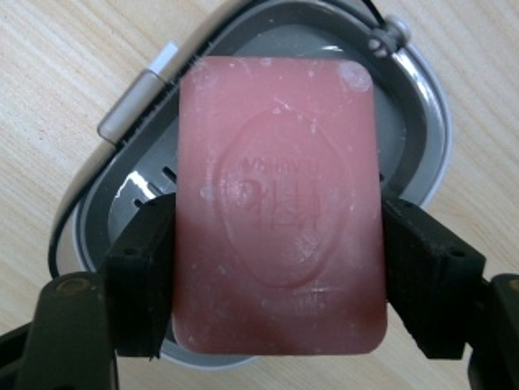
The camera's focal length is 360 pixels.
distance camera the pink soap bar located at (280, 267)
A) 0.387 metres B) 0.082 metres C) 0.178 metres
B
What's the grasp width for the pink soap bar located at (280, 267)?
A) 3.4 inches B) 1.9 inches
B
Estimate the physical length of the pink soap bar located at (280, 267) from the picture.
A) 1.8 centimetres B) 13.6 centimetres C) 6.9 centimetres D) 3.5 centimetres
C
